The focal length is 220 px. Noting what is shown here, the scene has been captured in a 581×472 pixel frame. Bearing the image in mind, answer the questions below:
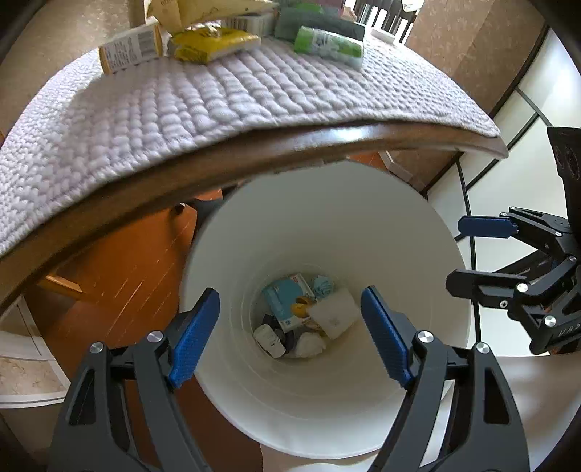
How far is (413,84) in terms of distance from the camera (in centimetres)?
14.2

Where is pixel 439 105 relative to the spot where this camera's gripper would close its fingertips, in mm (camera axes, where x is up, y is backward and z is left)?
(147, -2, -128)

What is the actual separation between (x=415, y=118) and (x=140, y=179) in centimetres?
15.7

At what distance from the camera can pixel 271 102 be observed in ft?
0.289

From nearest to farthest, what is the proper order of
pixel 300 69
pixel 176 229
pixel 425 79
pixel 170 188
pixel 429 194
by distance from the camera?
pixel 170 188 < pixel 300 69 < pixel 425 79 < pixel 176 229 < pixel 429 194

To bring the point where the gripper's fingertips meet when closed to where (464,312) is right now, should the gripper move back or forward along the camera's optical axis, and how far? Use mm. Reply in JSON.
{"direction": "forward", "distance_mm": 24}

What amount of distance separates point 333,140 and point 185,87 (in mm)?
81

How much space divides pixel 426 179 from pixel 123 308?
5.539 ft

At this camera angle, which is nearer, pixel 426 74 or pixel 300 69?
pixel 300 69

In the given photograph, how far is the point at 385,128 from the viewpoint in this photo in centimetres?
10.8

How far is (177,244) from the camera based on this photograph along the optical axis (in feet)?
2.911

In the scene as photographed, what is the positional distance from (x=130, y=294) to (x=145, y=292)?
74 millimetres

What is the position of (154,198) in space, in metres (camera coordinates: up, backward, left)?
(0.015, -0.075, 0.052)

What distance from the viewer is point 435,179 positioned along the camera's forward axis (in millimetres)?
1042

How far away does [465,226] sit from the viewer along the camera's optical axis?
12.6 centimetres

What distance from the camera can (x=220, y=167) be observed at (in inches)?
3.23

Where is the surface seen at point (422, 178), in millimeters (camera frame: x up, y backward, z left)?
(350, -1123, -791)

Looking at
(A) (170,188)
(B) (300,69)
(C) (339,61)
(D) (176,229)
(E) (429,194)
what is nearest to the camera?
(A) (170,188)

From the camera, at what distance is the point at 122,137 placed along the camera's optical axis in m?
0.069

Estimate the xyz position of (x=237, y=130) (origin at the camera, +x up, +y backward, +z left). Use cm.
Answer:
(4.3, -8.2, 2.1)

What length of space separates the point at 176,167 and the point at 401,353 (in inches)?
4.38

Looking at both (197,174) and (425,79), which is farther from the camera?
(425,79)

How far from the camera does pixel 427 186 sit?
3.682 ft

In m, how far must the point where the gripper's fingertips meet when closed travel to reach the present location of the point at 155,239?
0.953

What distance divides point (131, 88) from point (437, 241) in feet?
0.888

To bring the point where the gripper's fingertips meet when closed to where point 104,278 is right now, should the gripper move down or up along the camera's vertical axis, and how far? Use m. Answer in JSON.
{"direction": "down", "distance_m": 0.151}

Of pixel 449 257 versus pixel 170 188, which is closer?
pixel 170 188
